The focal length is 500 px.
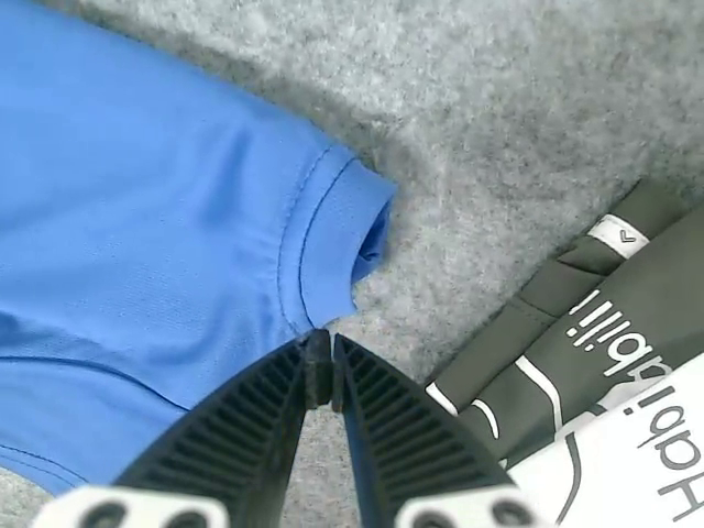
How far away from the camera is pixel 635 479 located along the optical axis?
174 mm

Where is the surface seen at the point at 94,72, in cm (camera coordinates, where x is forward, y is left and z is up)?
(16.5, 8.4, 6.2)

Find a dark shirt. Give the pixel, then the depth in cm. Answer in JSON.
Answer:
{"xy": [550, 330], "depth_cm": 17.9}

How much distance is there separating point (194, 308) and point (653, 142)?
0.604ft

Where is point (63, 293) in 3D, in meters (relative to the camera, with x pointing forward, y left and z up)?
(0.201, 0.114, -0.013)

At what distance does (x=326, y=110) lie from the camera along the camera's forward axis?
0.572 ft

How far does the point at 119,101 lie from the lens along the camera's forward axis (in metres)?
0.17

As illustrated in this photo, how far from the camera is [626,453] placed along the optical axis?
17.1 cm

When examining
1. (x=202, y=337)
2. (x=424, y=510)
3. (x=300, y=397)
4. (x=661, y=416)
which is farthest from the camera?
(x=202, y=337)

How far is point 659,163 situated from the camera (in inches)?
7.05

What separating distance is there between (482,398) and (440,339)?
3.2cm

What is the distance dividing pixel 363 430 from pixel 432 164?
0.368 ft

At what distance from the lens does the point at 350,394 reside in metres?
0.11

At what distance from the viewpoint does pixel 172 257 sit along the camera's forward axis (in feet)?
0.65

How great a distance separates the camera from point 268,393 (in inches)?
4.18

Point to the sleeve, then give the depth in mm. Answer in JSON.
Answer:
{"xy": [347, 224], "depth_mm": 160}

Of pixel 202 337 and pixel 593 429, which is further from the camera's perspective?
pixel 202 337

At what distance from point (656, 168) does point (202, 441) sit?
0.579 ft

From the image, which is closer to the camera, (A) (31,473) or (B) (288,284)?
(B) (288,284)
